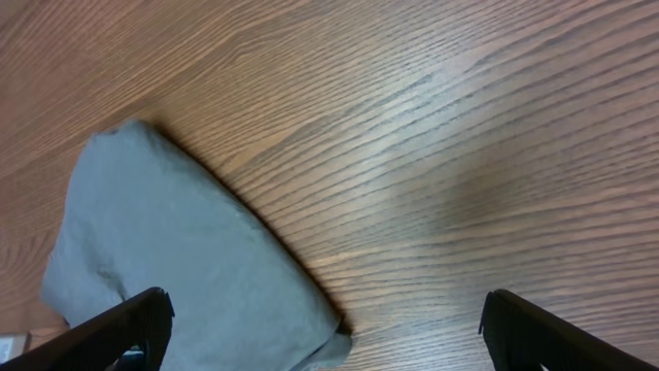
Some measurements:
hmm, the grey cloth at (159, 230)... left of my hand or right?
left

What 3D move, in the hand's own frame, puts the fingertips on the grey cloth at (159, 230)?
6.9 inches left / 4.6 inches down / 8.7 inches forward

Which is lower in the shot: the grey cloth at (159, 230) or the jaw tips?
the jaw tips

